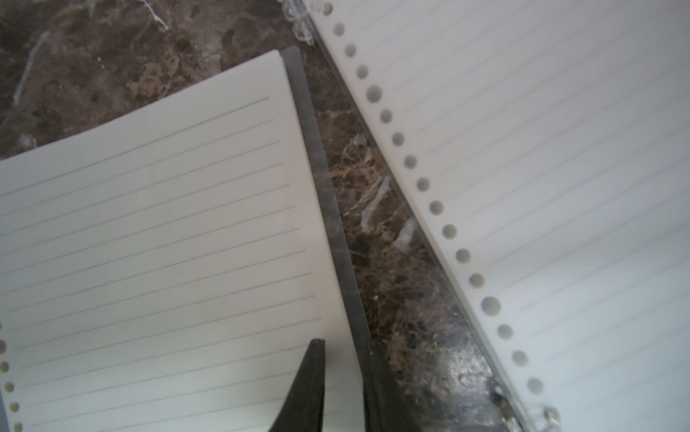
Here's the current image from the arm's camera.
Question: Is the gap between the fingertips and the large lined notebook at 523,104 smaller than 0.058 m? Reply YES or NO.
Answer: NO

